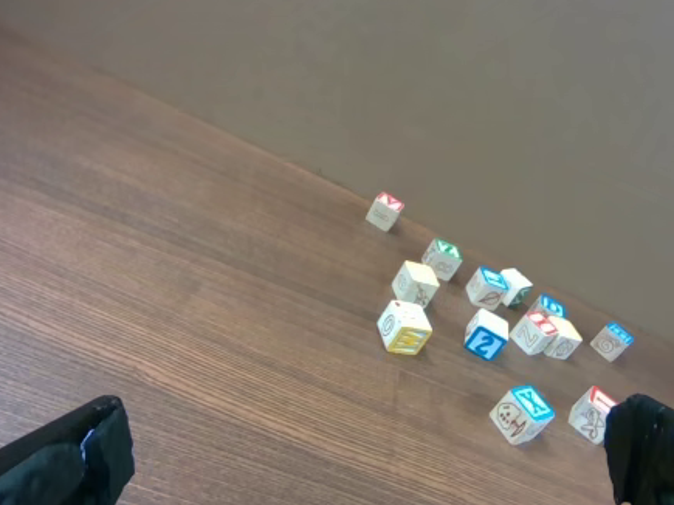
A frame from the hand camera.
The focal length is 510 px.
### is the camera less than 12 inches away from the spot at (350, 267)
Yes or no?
no

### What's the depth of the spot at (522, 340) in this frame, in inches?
19.3 inches

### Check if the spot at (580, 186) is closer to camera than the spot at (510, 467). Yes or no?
no

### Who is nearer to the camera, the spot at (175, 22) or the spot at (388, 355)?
the spot at (388, 355)

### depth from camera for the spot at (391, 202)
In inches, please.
22.4 inches

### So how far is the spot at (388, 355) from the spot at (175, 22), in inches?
17.3 inches

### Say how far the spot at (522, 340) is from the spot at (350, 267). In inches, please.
7.4 inches

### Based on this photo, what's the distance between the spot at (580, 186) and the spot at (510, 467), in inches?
14.5 inches

